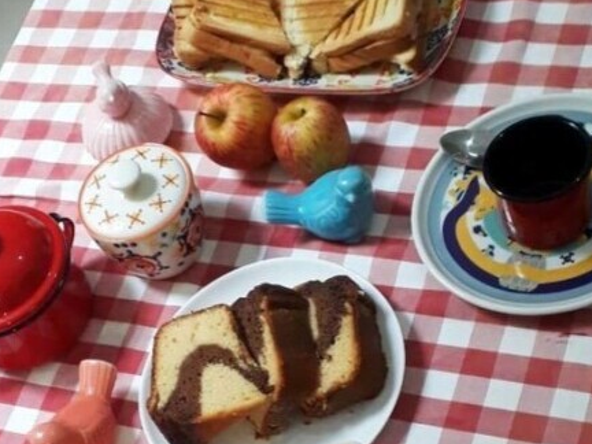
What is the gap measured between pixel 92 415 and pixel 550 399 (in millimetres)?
389

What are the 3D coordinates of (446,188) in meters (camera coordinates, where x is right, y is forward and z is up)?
(0.14, 1.03, 0.03)

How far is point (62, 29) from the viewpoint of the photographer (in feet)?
4.30

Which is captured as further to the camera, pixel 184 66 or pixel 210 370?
pixel 184 66

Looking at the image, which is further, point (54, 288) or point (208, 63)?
point (208, 63)

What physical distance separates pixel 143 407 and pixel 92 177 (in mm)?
227

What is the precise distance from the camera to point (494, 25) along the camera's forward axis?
114 centimetres

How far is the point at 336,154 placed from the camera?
3.45 feet

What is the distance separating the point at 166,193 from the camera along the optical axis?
1017mm

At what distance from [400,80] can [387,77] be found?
0.02 m

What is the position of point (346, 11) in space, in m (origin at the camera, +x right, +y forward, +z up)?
(0.05, 1.14, 0.22)

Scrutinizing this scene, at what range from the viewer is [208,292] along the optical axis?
1.03m

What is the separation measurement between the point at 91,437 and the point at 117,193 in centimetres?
23

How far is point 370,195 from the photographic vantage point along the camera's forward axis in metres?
1.01

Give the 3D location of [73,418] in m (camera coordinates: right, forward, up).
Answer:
(-0.19, 0.95, -0.17)

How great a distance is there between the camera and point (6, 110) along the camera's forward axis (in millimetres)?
1255

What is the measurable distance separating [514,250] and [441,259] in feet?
0.21

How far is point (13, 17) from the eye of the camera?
1.83 meters

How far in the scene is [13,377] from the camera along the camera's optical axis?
3.44 feet

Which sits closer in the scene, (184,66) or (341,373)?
(341,373)

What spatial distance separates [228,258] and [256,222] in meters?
0.05
